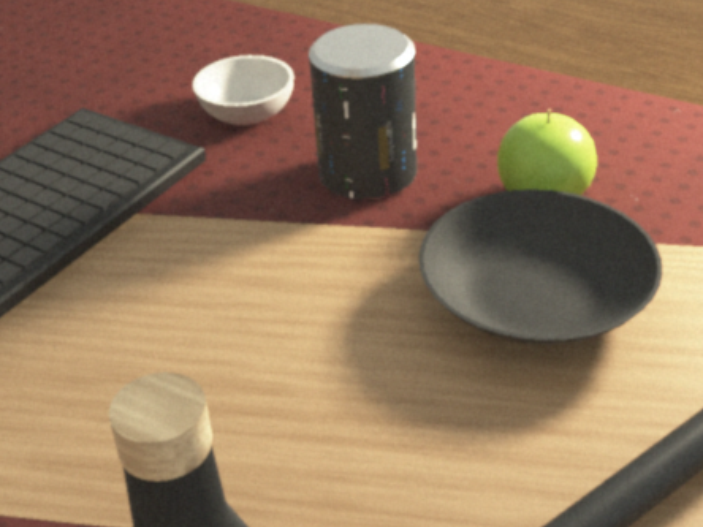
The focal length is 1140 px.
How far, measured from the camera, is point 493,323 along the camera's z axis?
2.342 feet

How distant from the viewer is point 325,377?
0.692 meters

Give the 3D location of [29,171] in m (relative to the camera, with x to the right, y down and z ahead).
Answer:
(-0.243, -0.069, 0.855)

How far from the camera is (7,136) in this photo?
3.048ft

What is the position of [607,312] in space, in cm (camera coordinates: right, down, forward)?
(15.9, 3.0, 71.4)

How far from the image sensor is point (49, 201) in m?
0.822

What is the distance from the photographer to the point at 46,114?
95.4 centimetres

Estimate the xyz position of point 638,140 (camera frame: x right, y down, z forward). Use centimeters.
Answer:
(22.2, -9.5, 87.8)

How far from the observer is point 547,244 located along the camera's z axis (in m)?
0.771

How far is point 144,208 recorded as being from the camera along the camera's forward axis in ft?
2.756

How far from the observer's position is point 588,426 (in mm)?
651

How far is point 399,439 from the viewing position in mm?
651
